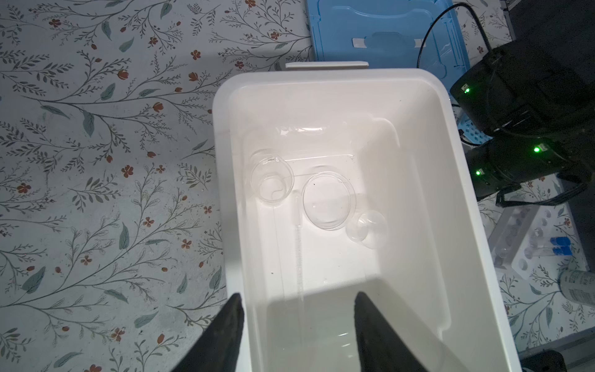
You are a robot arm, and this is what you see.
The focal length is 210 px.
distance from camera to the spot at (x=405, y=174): 27.1 centimeters
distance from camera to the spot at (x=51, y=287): 27.6 centimeters
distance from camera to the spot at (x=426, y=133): 23.5 centimeters
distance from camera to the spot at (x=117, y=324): 28.1 centimeters
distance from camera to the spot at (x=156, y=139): 32.9 centimeters
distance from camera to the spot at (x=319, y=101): 22.3 centimeters
